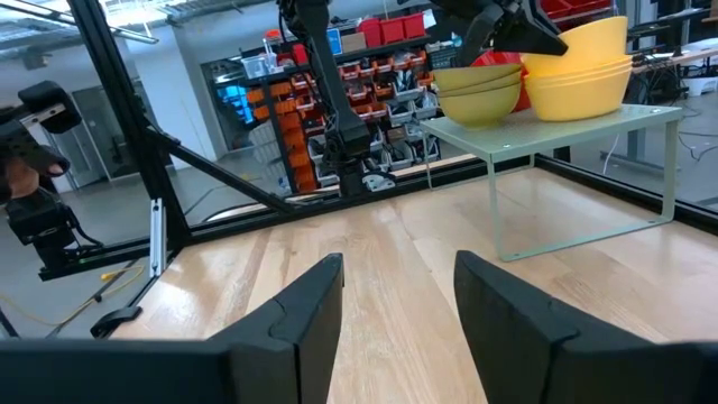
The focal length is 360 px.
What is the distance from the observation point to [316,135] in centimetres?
248.1

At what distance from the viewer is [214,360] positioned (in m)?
0.035

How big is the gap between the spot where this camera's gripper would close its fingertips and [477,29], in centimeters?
34.9

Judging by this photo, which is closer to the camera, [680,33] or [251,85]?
[251,85]

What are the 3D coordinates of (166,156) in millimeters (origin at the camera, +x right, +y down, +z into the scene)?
(-371, -91, 690)

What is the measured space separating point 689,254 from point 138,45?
559.7 cm

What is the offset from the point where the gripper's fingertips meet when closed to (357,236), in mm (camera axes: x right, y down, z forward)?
(-16, 35, 489)

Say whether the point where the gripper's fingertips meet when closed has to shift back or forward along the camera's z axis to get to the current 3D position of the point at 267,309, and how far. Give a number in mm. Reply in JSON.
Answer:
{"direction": "back", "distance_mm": 40}

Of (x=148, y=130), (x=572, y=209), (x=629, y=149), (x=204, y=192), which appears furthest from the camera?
(x=204, y=192)

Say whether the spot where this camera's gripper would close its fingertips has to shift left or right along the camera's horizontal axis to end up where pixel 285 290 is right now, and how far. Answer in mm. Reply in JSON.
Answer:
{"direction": "left", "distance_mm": 27}

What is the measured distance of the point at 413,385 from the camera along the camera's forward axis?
29.6 cm

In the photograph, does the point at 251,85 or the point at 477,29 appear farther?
the point at 251,85

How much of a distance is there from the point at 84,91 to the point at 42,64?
0.472 meters

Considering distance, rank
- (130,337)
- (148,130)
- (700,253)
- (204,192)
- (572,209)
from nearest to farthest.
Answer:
(700,253), (130,337), (572,209), (148,130), (204,192)

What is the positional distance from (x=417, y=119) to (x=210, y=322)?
1960mm

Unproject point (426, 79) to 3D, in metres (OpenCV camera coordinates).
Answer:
(0.411, -0.770, 2.236)

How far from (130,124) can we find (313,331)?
2.338 feet

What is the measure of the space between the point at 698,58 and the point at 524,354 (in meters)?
3.187

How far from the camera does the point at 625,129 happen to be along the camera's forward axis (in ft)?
1.282

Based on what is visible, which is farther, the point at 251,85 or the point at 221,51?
the point at 221,51

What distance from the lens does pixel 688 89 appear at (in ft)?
11.960

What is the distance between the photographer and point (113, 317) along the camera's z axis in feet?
1.626

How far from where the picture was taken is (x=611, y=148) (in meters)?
2.965

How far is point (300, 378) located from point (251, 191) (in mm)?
673

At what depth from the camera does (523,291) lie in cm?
7.8

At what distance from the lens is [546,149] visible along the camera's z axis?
0.394 m

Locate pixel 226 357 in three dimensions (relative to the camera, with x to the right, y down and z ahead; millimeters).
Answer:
(-13, 15, 35)
